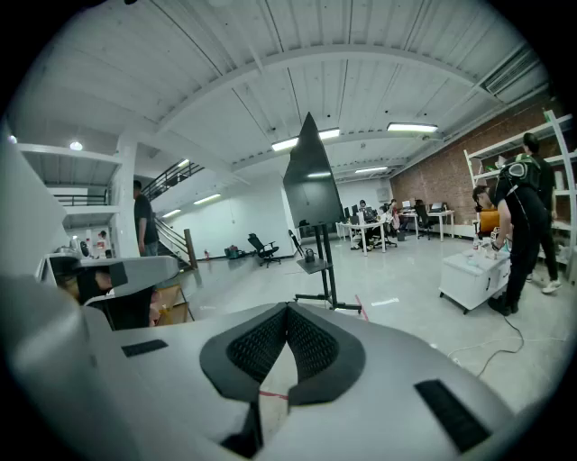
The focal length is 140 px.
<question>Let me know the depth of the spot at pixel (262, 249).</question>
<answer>approximately 155.6 inches</answer>
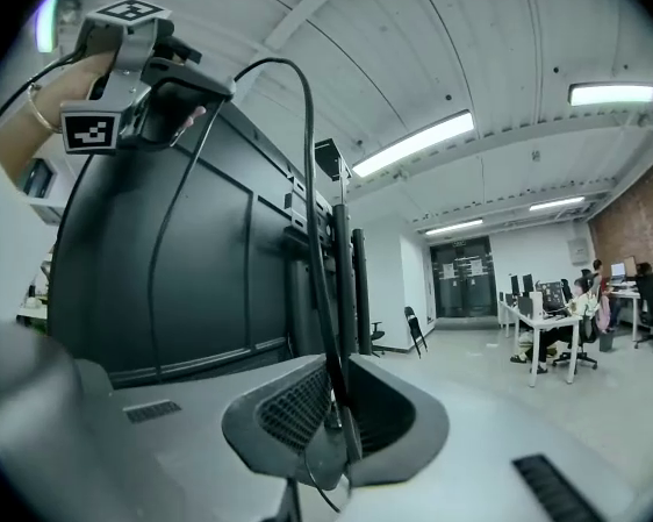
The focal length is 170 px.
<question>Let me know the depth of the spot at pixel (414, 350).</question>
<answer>approximately 117.6 inches</answer>
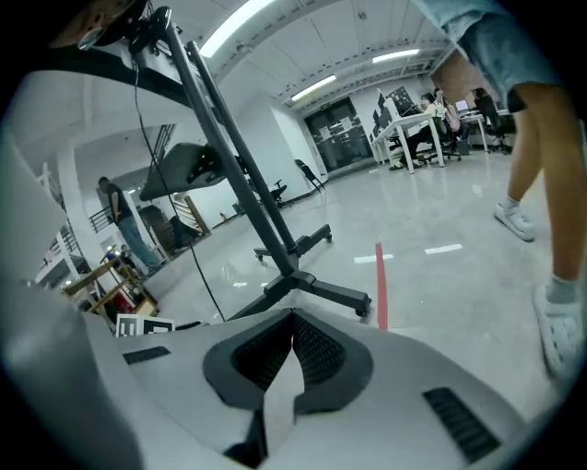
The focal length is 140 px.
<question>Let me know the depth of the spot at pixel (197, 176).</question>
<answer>approximately 14.1 inches</answer>
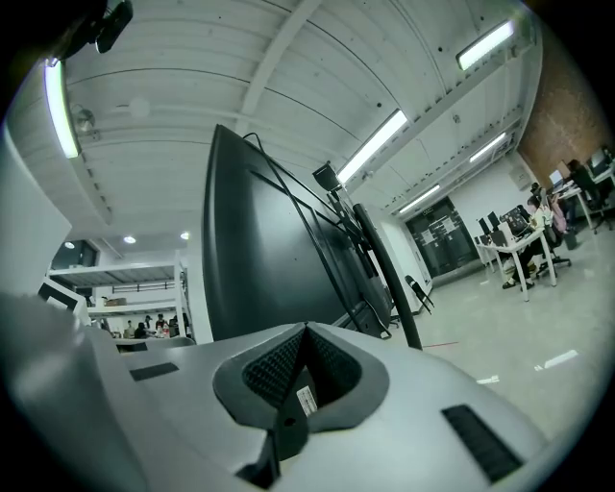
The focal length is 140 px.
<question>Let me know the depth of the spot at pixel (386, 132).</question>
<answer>approximately 45.8 inches</answer>
